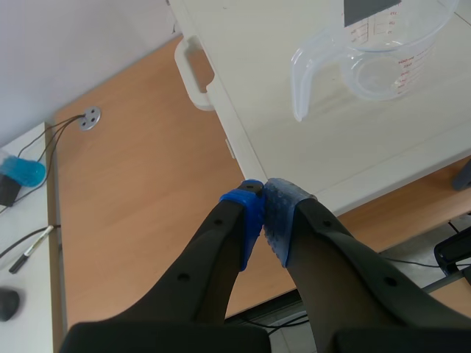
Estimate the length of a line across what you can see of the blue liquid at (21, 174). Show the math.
True size ≈ 6.0 cm
Opposite edges: (19, 183), (25, 160)
Apparent size = √((25 − 19)² + (183 − 160)²) = 24 px
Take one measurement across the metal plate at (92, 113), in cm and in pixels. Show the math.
True size ≈ 7.5 cm
Opposite edges: (81, 129), (98, 107)
Apparent size = √((98 − 81)² + (129 − 107)²) = 28 px
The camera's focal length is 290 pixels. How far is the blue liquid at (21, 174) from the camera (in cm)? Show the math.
Depth = focal length × true size / apparent size = 290 × 6.0 / 24 = 72.5 cm
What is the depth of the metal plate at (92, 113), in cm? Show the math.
Depth = focal length × true size / apparent size = 290 × 7.5 / 28 = 77.7 cm
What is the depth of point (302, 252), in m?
0.099
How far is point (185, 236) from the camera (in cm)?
55.4
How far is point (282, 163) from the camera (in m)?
0.301
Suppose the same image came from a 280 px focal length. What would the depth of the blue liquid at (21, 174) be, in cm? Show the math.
Depth = focal length × true size / apparent size = 280 × 6.0 / 24 = 70.0 cm
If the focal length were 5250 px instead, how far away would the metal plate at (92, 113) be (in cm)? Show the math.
Depth = focal length × true size / apparent size = 5250 × 7.5 / 28 = 1406.2 cm
